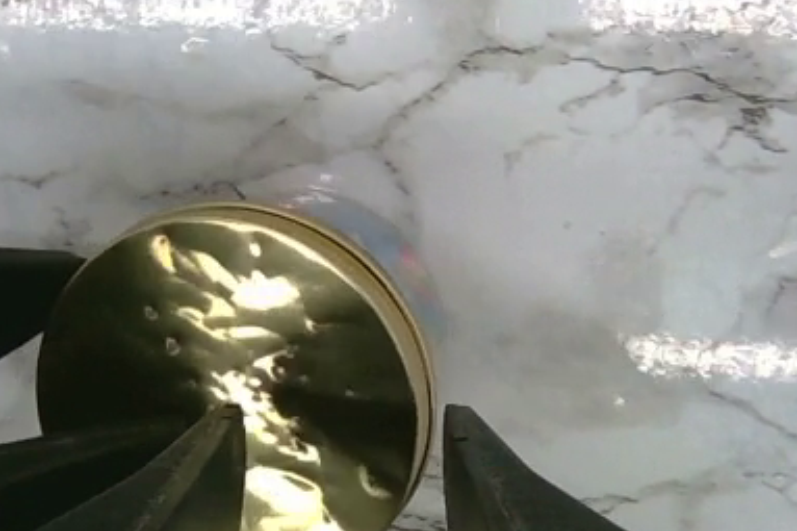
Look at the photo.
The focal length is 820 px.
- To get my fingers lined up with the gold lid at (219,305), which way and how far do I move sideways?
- 2.4cm to the left
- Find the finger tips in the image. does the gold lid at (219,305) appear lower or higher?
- higher
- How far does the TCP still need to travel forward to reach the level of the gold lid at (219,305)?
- 2.4cm
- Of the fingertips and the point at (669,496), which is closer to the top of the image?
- the fingertips
